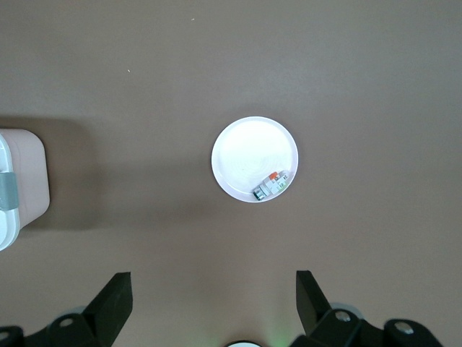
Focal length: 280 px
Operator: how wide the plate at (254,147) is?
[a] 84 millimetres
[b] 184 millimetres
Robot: [b] 184 millimetres
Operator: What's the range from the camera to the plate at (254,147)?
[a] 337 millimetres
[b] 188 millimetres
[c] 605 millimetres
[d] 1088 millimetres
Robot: [c] 605 millimetres
